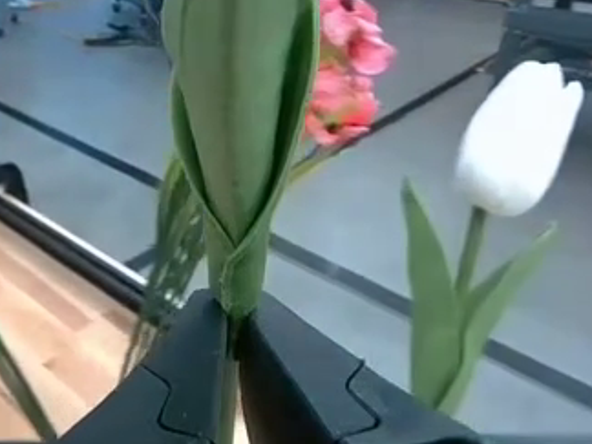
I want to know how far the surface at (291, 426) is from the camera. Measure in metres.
Roughly 0.073 m.

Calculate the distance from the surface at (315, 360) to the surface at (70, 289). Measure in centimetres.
Approximately 53.6 cm.

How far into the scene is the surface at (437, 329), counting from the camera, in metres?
It's roughly 0.210 m from the lens.

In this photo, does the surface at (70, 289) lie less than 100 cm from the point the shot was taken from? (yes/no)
yes

